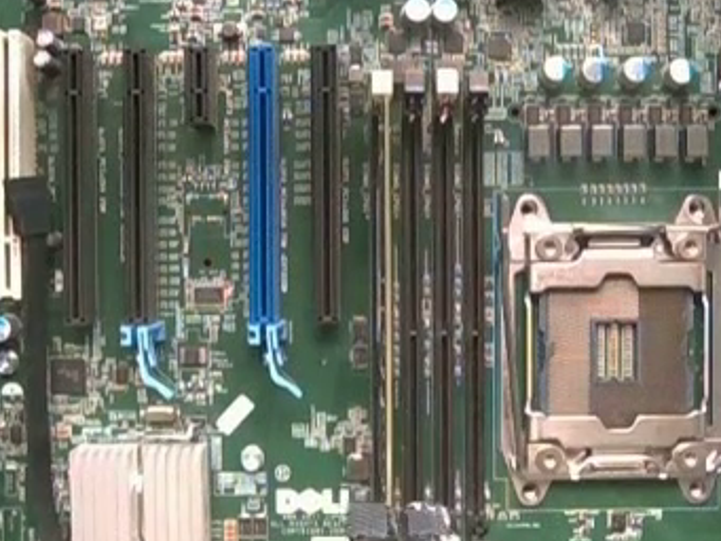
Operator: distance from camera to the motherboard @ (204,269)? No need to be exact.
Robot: 28 cm
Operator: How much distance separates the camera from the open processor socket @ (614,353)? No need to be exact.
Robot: 28 cm
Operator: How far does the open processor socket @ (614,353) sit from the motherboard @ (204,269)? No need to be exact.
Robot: 14 cm
